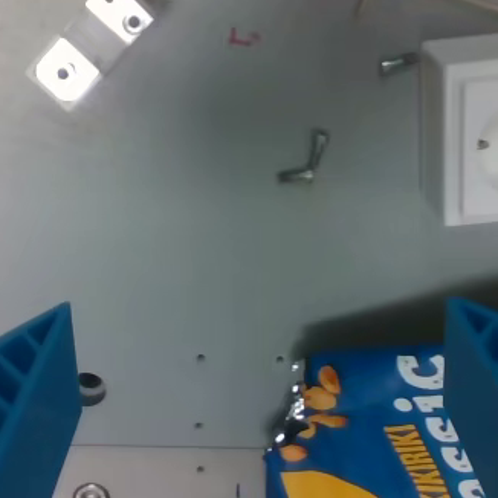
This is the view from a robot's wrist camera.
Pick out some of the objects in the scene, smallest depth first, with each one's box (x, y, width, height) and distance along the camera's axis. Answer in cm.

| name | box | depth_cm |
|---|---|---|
| metal screw | [379, 52, 41, 26] | 37.2 |
| metal screw | [278, 130, 52, 53] | 38.2 |

